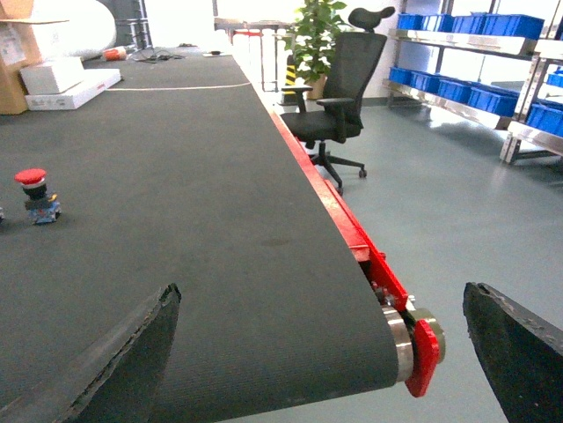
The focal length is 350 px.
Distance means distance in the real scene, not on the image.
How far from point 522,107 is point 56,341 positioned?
316.1cm

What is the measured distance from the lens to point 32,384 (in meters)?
0.318

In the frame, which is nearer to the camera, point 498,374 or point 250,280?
point 498,374

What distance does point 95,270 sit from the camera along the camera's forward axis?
449mm

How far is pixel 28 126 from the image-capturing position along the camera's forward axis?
977 millimetres

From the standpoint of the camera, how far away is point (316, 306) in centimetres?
40.3

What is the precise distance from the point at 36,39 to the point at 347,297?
1.373m

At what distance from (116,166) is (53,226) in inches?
9.85

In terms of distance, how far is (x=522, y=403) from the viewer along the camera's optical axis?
81mm

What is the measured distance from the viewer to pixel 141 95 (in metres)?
1.309

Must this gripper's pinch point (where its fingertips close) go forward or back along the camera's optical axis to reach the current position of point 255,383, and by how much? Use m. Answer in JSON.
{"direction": "forward", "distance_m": 0.242}

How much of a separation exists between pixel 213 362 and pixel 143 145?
66.6cm

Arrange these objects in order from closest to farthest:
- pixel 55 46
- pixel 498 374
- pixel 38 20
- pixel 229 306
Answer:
pixel 498 374
pixel 229 306
pixel 38 20
pixel 55 46

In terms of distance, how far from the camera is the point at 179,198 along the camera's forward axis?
0.624 m

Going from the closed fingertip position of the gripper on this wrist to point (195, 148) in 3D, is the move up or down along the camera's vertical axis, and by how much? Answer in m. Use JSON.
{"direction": "up", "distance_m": 0.193}

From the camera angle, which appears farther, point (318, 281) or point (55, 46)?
point (55, 46)

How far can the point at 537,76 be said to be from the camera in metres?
2.494

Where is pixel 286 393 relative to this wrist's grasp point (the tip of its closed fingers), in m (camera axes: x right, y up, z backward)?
(-0.010, -0.152, -0.251)

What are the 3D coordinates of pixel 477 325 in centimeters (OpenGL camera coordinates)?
(5.0, -2.8, -9.2)

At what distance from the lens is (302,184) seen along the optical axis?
0.684m

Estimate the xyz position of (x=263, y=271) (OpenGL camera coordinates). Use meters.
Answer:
(-0.030, -0.068, -0.452)

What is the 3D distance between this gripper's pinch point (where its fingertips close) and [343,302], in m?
0.323

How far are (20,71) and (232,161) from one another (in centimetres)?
80.5

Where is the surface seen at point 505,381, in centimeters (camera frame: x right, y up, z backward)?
(5.4, -4.0, -8.7)

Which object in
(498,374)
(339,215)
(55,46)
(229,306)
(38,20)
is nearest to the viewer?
(498,374)

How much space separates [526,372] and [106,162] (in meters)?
0.837

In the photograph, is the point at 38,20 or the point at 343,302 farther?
the point at 38,20
